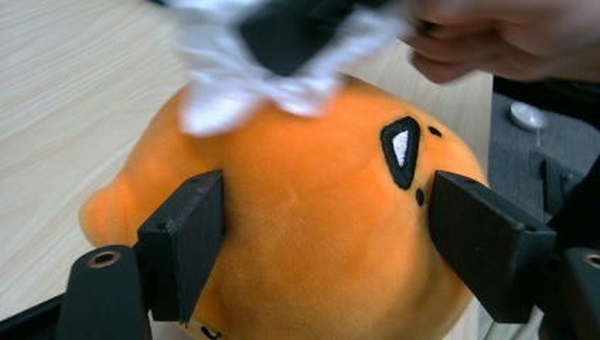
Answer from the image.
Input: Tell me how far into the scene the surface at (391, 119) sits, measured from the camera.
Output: Close to 9.7 cm.
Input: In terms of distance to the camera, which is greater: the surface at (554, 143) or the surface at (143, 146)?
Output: That would be the surface at (554, 143).
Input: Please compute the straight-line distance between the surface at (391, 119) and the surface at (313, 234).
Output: That's roughly 4.5 cm.
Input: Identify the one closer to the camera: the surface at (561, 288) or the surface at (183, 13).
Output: The surface at (561, 288) is nearer.
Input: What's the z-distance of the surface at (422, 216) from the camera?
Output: Depth: 9.4 cm.
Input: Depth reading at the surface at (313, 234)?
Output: Depth: 10.1 cm.
